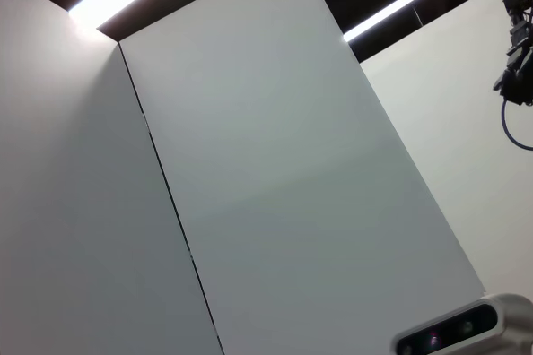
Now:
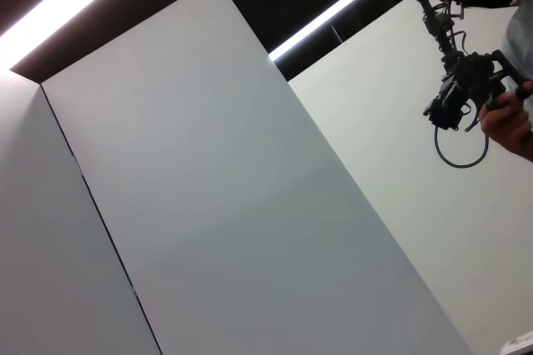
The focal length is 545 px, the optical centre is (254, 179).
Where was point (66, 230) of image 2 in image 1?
[130, 181]
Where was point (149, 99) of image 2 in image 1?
[218, 65]
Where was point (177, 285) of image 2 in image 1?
[227, 244]
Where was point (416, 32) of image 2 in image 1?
[503, 20]
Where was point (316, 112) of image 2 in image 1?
[387, 96]
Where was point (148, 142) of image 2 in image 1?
[213, 106]
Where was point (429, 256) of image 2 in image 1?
[489, 253]
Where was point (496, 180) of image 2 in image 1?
out of view
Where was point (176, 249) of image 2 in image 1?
[230, 210]
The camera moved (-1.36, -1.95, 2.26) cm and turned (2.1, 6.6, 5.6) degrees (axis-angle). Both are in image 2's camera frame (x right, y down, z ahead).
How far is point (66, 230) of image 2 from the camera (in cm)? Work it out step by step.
Same point in image 1: (130, 181)
Lens distortion: small
Without the rotation = (130, 181) rotated by (-2.1, -6.6, -5.6) degrees = (64, 217)
Parallax in y = 217 - 230 = -13 px
Pixels from centre = 217 - 179 = 38 px
Depth = (focal length * move down - pixels from centre * move ahead) / parallax = (545 * (-1.95) - 38 * 2.26) / (-13) = (-1062.75 - 85.88) / (-13) = -1148.63 / (-13) = 88.4 cm
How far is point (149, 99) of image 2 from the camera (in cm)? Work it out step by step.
Same point in image 1: (218, 65)
Lens distortion: small
Without the rotation = (218, 65) rotated by (-2.1, -6.6, -5.6) degrees = (145, 91)
Parallax in y = 91 - 99 = -8 px, too small to triangulate
Estimated depth ~ 103.5 cm
